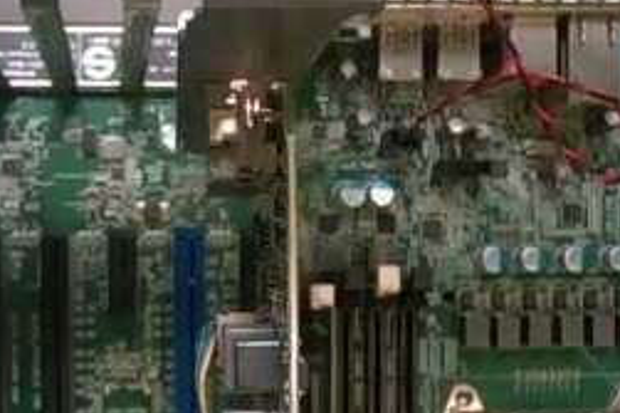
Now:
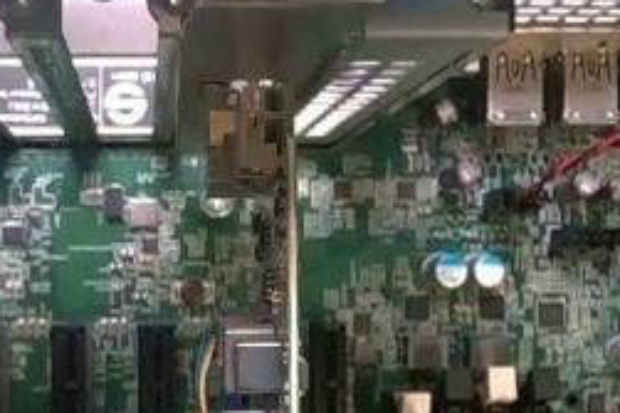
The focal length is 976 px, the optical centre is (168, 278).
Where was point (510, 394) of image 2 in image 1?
[395, 287]
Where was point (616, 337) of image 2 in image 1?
[481, 247]
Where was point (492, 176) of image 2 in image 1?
[386, 121]
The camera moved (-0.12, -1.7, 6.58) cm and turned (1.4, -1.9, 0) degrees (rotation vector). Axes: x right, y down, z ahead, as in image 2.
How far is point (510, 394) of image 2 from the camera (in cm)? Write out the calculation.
Same point in image 1: (395, 287)
Lens distortion: small
Corrected for the turn = (395, 287) rotated by (-1.4, 1.9, 0) degrees = (430, 311)
Parallax in y = 311 - 394 = -83 px
Pixels from centre = 311 - 278 = 33 px
Depth = (focal length · move down - pixels from centre · move ahead) / parallax = (976 · (-1.7) - 33 · 6.58) / (-83) = (-1659.2 - 217.14) / (-83) = -1876.34 / (-83) = 22.6 cm
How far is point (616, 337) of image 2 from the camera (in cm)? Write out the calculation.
Same point in image 1: (481, 247)
Lens distortion: small
Corrected for the turn = (481, 247) rotated by (-1.4, 1.9, 0) degrees = (517, 271)
Parallax in x = 517 - 616 = -99 px
Pixels from centre = 517 - 168 = 349 px
Depth = (focal length · move right - pixels from centre · move ahead) / parallax = (976 · (-0.12) - 349 · 6.58) / (-99) = (-117.12 - 2296.42) / (-99) = -2413.54 / (-99) = 24.4 cm
